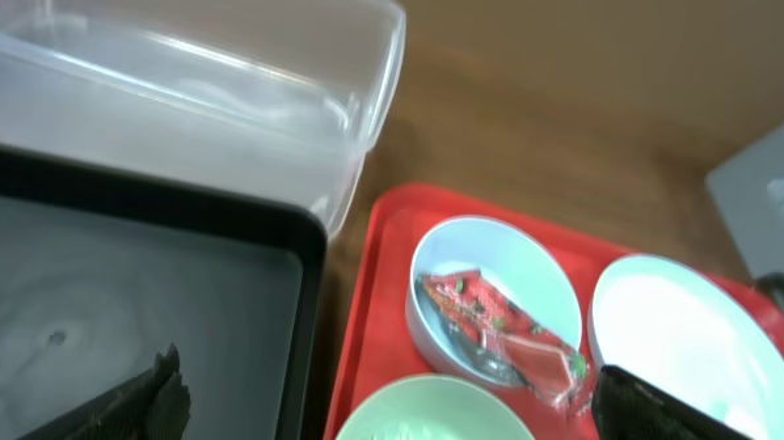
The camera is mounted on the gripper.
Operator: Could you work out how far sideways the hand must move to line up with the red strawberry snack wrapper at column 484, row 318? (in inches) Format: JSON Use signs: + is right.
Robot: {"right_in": 2.5}
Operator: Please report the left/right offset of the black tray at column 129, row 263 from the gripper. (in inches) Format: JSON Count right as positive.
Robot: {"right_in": -6.5}
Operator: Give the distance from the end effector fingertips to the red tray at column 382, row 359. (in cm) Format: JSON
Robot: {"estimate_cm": 18.8}
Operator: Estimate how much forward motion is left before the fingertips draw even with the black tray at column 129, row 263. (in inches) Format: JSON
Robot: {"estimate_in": 6.3}
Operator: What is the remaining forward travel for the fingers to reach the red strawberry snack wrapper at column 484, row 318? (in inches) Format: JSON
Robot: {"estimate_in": 6.5}
